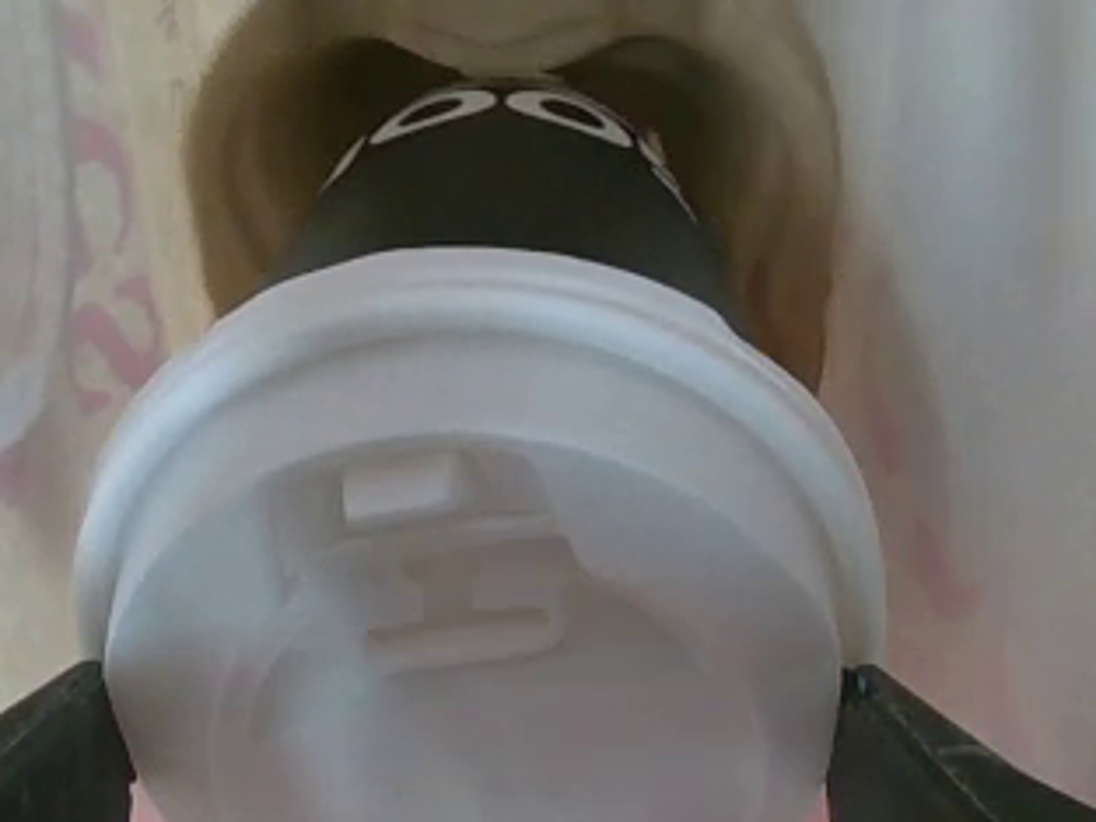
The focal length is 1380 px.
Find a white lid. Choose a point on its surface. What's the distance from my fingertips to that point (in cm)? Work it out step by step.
Where the fingertips would meet: at (486, 686), depth ≈ 14.9 cm
White lid: at (484, 582), depth ≈ 13.1 cm
Ahead = object depth - fingertip depth = 13.1 - 14.9 = -1.8 cm
Right of the fingertips ≈ 0.1 cm
Down from the fingertips ≈ -1.2 cm
Straight-line distance = √(ahead² + right² + down²) = √((-1.8)² + 0.1² + (-1.2)²) = 2.2 cm
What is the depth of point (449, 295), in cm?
12.6
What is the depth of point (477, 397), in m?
0.12
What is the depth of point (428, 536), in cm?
12.8
